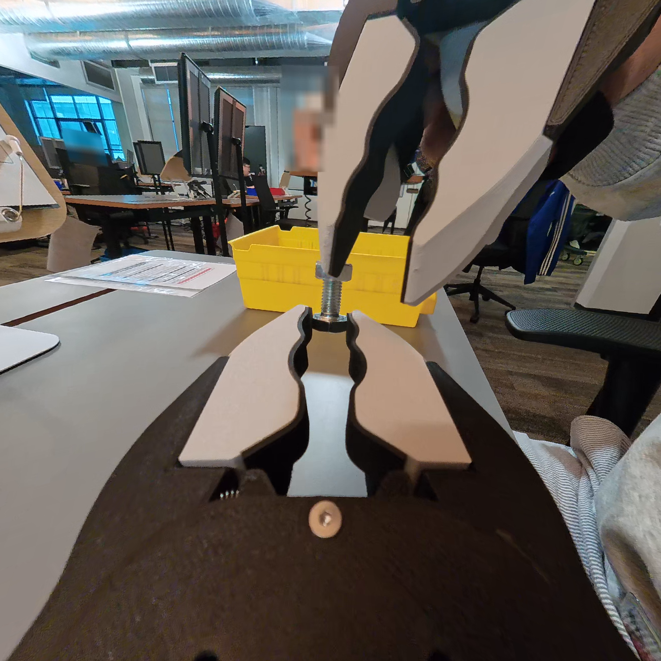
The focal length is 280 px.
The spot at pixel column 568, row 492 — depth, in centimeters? About 26.3 centimeters from the camera.
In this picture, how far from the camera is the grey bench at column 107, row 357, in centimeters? It's about 30.4 centimeters away.
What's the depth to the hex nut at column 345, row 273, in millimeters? Estimated at 123 millimeters.
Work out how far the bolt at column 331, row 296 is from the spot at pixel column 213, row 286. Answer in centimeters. About 46.3 centimeters apart.
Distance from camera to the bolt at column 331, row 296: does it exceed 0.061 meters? yep
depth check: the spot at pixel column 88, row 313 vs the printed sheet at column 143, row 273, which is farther My answer is the printed sheet at column 143, row 273.
